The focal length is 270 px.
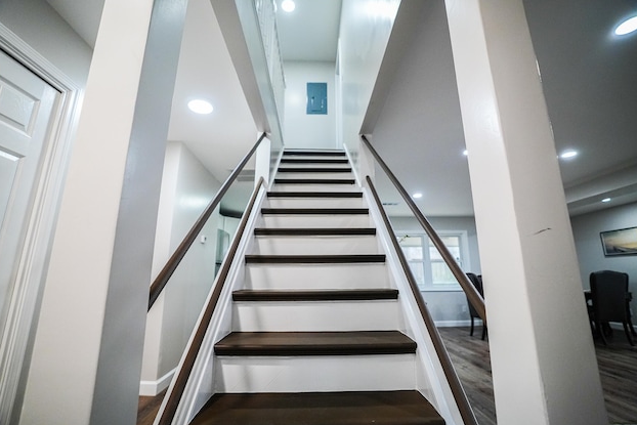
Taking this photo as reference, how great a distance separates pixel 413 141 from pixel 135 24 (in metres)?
2.77

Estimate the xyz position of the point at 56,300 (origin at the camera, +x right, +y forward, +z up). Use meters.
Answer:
(-0.62, 0.64, -0.21)

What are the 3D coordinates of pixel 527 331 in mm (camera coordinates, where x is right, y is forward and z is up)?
(472, 607, -268)

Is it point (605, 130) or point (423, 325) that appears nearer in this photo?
point (423, 325)

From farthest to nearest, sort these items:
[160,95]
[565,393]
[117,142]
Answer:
1. [160,95]
2. [117,142]
3. [565,393]

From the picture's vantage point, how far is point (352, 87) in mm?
3196

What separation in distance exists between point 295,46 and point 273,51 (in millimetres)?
2613

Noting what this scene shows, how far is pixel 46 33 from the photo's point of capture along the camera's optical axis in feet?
4.88

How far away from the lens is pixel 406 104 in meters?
2.34

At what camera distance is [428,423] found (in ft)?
3.18

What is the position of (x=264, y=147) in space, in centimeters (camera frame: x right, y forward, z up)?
(-58, 287, 69)

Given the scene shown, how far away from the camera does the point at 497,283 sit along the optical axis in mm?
694

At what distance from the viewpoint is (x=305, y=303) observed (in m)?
1.53

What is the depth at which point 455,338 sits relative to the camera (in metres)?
4.80

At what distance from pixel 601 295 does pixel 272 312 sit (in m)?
5.54

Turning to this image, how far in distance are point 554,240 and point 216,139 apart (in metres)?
3.07

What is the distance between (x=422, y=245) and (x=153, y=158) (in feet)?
22.3

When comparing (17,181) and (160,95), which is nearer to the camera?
(160,95)

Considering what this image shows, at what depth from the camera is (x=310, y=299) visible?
1534 millimetres

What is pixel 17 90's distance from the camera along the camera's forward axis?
138cm

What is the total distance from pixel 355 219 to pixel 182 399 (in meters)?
1.74

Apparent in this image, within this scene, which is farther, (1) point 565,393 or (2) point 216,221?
(2) point 216,221

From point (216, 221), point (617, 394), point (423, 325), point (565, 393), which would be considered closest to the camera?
point (565, 393)
